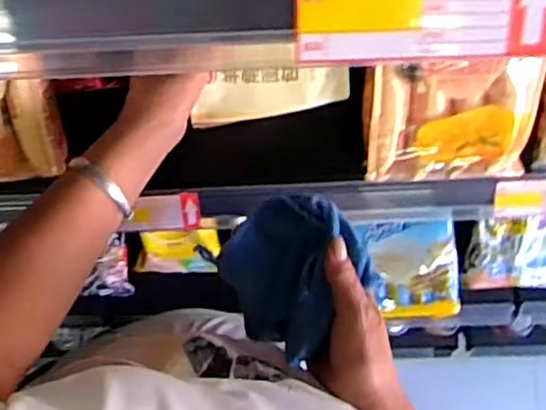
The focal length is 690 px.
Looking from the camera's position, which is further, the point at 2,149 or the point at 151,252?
the point at 151,252

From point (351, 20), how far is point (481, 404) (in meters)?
1.546

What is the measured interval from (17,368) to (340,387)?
22.7 centimetres

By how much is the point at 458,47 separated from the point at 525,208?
1.438 ft

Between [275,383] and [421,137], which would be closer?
[275,383]

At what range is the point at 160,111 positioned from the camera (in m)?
0.526

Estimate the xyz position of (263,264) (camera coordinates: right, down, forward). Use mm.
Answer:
(-8, 47, 545)

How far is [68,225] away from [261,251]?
14.9 cm

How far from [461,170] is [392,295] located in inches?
21.27

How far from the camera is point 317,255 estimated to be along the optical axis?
51.3 centimetres

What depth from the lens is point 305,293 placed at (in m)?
0.511

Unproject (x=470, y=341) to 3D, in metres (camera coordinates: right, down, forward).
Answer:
(0.425, 0.295, 1.489)

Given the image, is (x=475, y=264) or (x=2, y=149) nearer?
(x=2, y=149)

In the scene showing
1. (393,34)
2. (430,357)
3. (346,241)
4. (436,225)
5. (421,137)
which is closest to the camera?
(393,34)

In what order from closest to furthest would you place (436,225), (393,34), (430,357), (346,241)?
(393,34), (346,241), (436,225), (430,357)

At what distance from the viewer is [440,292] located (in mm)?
1107

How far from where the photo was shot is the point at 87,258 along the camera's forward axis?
1.702 feet

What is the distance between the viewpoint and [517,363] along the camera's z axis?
1578 mm

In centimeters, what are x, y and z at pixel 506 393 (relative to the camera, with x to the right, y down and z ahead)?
(54.3, 44.0, 160.7)

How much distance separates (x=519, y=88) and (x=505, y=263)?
24.73 inches

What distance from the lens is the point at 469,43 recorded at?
0.253 m

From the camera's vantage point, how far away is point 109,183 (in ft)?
1.706

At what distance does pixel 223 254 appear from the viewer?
554 mm
